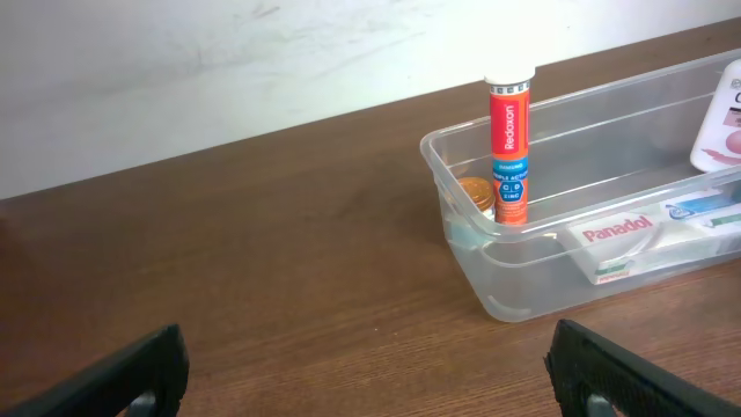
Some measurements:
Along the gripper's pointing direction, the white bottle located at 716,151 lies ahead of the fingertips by 25 centimeters.
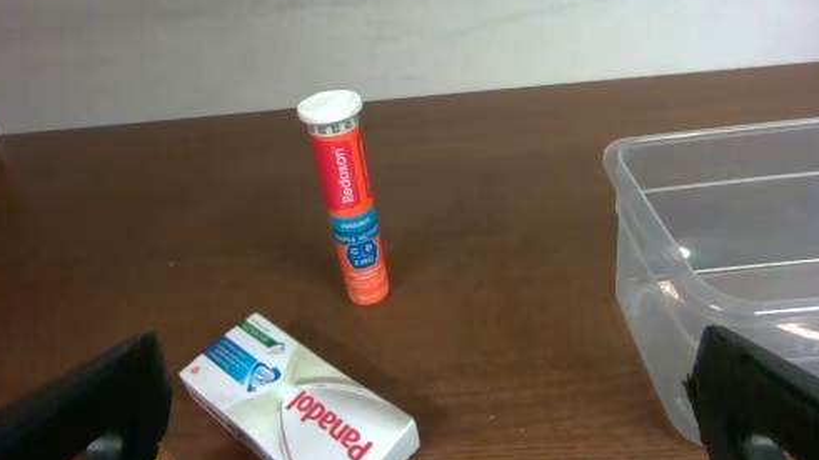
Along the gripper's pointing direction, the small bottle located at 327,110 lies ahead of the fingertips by 19 centimeters.
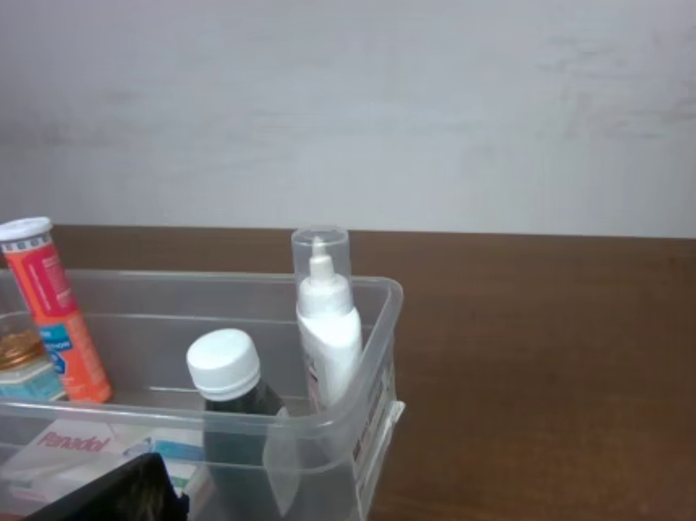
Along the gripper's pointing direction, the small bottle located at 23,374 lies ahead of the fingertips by 24 centimeters.
